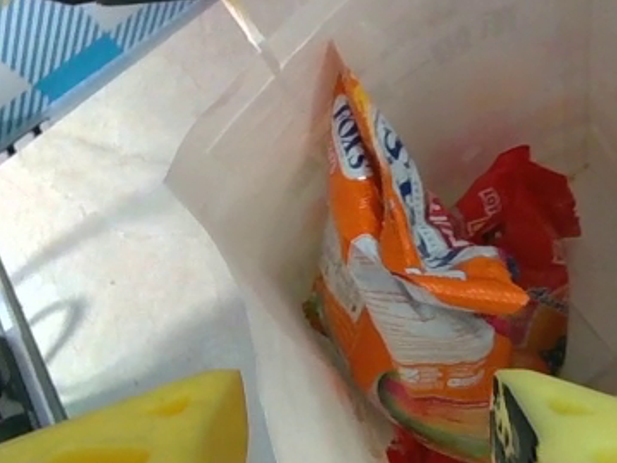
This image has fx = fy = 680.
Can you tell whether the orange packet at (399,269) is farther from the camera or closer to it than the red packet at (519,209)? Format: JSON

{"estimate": "closer"}

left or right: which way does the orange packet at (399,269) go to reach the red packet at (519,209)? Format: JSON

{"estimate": "right"}

